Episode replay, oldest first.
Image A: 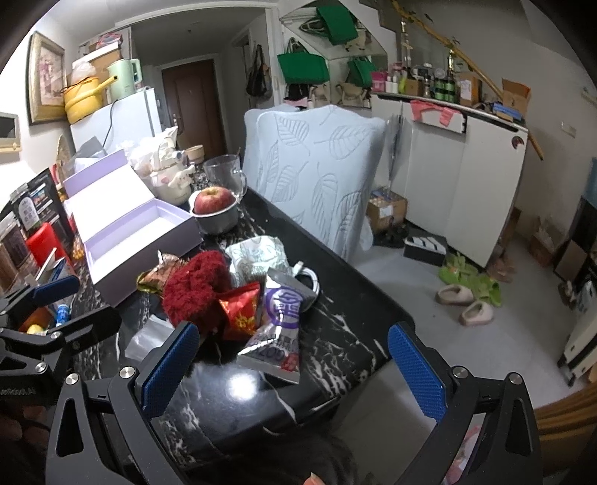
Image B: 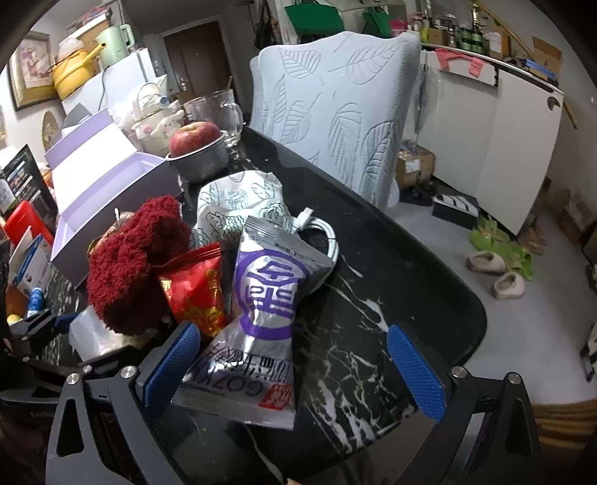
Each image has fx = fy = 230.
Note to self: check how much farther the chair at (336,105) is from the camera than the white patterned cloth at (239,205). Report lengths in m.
approx. 0.17 m
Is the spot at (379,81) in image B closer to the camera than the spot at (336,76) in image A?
yes
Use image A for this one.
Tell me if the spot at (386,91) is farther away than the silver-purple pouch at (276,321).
yes
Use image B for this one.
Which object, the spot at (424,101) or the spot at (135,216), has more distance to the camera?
the spot at (424,101)
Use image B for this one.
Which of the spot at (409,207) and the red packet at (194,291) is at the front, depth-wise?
the red packet at (194,291)
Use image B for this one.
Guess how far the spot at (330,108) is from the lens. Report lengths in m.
approx. 0.37 m
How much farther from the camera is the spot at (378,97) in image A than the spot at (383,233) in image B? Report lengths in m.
1.15 m
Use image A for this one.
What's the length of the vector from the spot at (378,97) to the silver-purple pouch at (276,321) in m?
approx. 1.79 m
